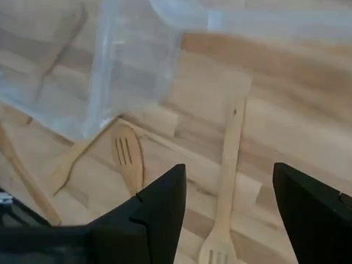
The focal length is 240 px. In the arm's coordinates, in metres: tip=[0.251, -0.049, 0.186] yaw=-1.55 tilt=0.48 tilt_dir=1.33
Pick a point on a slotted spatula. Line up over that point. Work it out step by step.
Slotted spatula: pixel (230, 157)
Going straight down, the gripper lands at: (295, 111)
Error right in the picture ≈ -0.077 m
Error up in the picture ≈ -0.066 m
Picture right, in the arm's axes = (cos(yaw), sin(yaw)) = (cos(-1.55), sin(-1.55)) = (0.021, -1.000)
Picture up, in the arm's axes = (-sin(yaw), cos(yaw)) = (1.000, 0.021)
Move = error right × picture right + error up × picture up = -0.077 × (0.021, -1.000) + (-0.066) × (1.000, 0.021) = (-0.068, 0.076) m
Goal = tip + move = (0.251, -0.049) + (-0.068, 0.076) = (0.183, 0.027) m
Length of the move = √((-0.068)² + 0.076²) = 0.102 m
Lined up already (within 0.02 m)? 0.102 ≥ 0.02, so no
